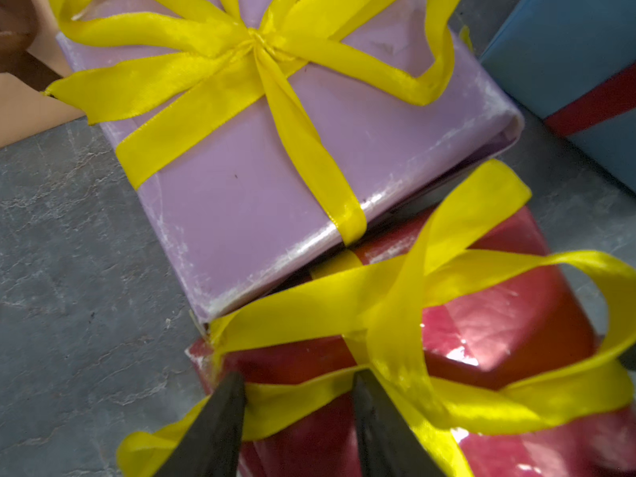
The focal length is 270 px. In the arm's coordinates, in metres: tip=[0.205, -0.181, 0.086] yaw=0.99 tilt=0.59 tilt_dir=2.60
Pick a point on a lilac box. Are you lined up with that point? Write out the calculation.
Lilac box: pixel (240, 222)
Going straight down, the gripper lands at: (292, 386)
Gap right in the picture: about -0.019 m
Gap up in the picture: about 0.054 m
Picture right, in the arm's axes = (cos(yaw), sin(yaw)) = (cos(0.99), sin(0.99)) = (0.549, 0.836)
Picture up, in the arm's axes = (-sin(yaw), cos(yaw)) = (-0.836, 0.549)
Move = gap right * picture right + gap up * picture up = -0.019 * (0.549, 0.836) + 0.054 * (-0.836, 0.549) = (-0.056, 0.014) m
New position = tip + move = (0.205, -0.181) + (-0.056, 0.014) = (0.149, -0.167) m
Length of the move = sqrt((-0.056)^2 + 0.014^2) = 0.058 m
Lined up (within 0.02 m)? 0.058 >= 0.02, so no
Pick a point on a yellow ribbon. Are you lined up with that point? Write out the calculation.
Yellow ribbon: pixel (235, 64)
Going straight down, the gripper lands at: (292, 386)
Gap right in the picture: about -0.021 m
Gap up in the picture: about 0.110 m
Picture right, in the arm's axes = (cos(yaw), sin(yaw)) = (cos(0.99), sin(0.99)) = (0.549, 0.836)
Picture up, in the arm's axes = (-sin(yaw), cos(yaw)) = (-0.836, 0.549)
Move = gap right * picture right + gap up * picture up = -0.021 * (0.549, 0.836) + 0.110 * (-0.836, 0.549) = (-0.103, 0.043) m
New position = tip + move = (0.205, -0.181) + (-0.103, 0.043) = (0.102, -0.138) m
Length of the move = sqrt((-0.103)^2 + 0.043^2) = 0.112 m
Lined up (within 0.02 m)? 0.112 >= 0.02, so no
